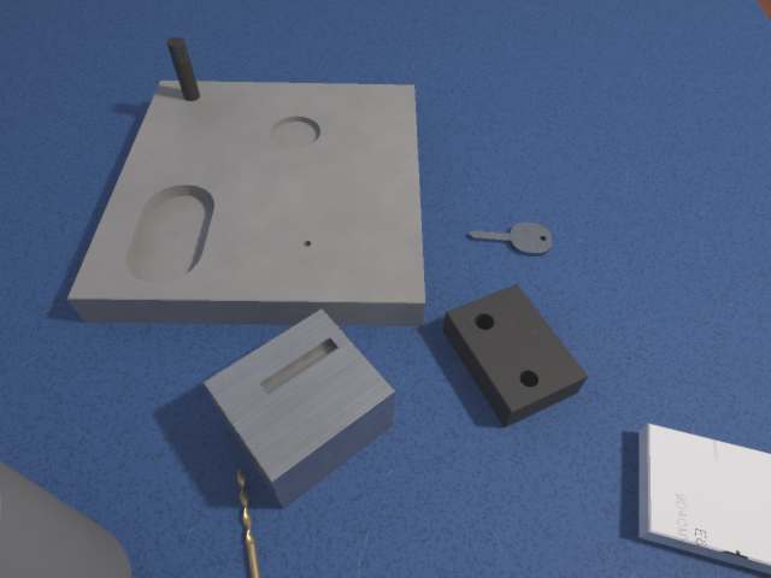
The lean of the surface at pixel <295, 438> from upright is 90 deg.
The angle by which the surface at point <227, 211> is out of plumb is 90 deg.
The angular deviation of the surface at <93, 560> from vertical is 0 deg.
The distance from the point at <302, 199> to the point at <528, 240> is 5.6 inches.
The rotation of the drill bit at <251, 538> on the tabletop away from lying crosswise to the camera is 73 deg.
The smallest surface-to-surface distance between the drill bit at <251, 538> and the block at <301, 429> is 0.2 inches.
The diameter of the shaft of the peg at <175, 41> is 0.4 inches.
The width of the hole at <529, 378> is 0.4 inches.
